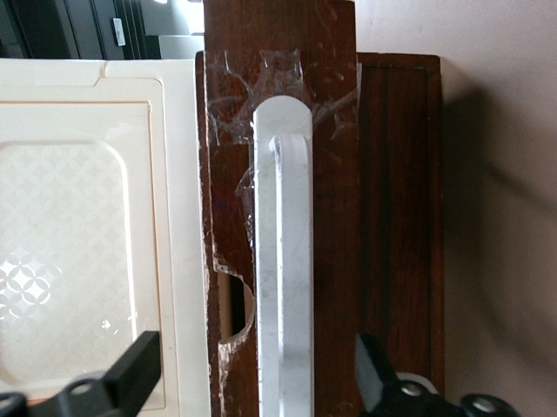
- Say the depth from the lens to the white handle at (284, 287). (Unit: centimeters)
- 14.6 cm
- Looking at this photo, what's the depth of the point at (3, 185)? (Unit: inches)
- 10.7 in
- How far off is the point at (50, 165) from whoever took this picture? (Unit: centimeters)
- 27.3 cm
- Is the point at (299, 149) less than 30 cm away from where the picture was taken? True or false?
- True
